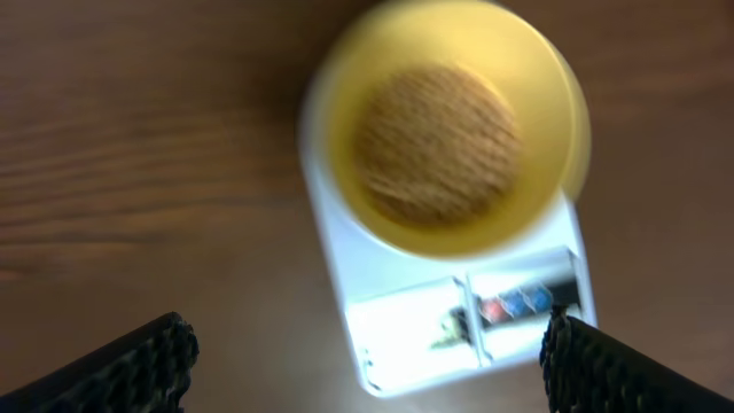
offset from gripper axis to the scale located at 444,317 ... right: 0.05 m; down: 0.09 m
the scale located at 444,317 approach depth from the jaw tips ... 0.10 m
